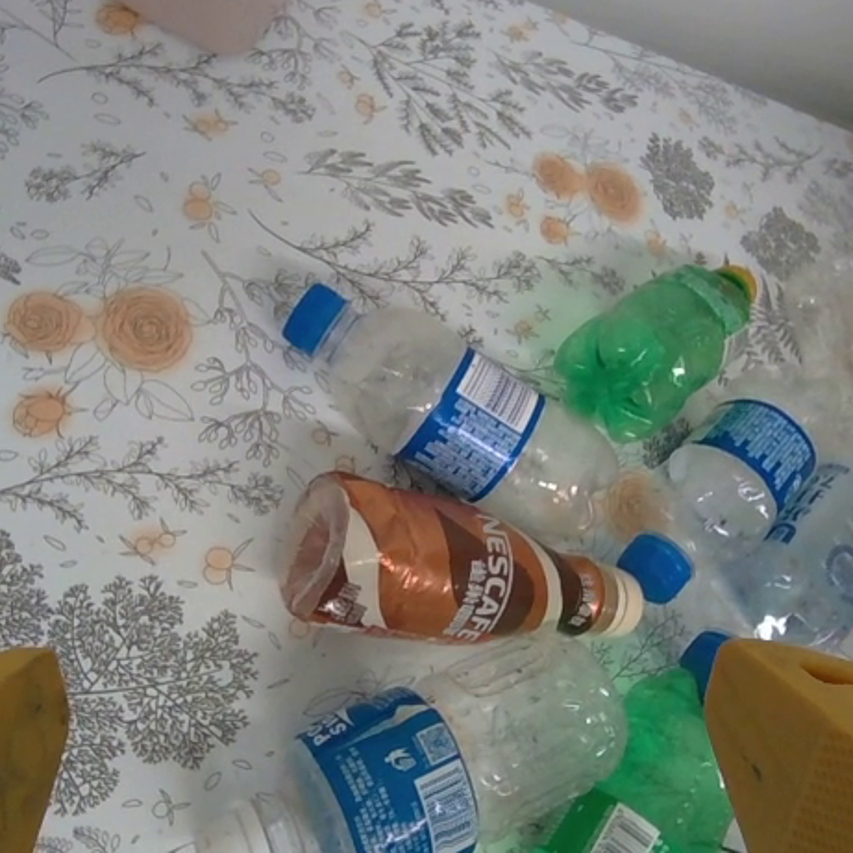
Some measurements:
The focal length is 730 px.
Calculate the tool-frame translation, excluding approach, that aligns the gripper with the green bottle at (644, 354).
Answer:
right by 11.9 centimeters; down by 4.7 centimeters
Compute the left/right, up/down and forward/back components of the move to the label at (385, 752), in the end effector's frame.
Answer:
right by 0.2 centimeters; down by 13.9 centimeters; forward by 10.3 centimeters
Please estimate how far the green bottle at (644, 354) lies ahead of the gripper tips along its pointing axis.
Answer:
24.0 centimeters
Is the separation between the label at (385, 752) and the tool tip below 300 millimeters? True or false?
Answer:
true
